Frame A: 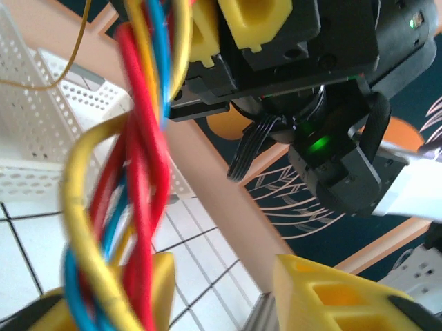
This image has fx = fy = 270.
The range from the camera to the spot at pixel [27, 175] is twenty-eight centimetres.
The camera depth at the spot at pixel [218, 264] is sixty-one centimetres.
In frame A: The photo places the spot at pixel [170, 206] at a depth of sixty centimetres.
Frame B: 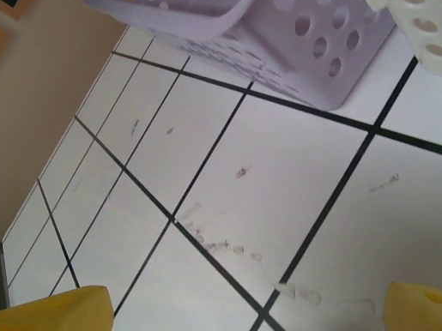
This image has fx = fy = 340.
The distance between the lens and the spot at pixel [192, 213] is twenty-two centimetres.
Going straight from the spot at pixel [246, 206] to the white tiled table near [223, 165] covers four centimetres.
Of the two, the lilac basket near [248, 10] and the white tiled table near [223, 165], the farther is the white tiled table.
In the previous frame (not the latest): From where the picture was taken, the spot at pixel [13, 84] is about thirty-nine centimetres away.
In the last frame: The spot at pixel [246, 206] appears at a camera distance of nineteen centimetres.
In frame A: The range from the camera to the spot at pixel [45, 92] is thirty-six centimetres.
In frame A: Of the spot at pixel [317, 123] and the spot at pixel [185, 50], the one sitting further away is the spot at pixel [317, 123].
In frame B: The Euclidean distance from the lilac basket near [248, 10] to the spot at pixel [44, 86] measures forty-seven centimetres.
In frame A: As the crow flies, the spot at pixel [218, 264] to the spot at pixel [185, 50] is sixty centimetres.
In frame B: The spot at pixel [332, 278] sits fourteen centimetres from the camera.
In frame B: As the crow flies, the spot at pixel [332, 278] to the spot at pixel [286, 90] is ten centimetres.
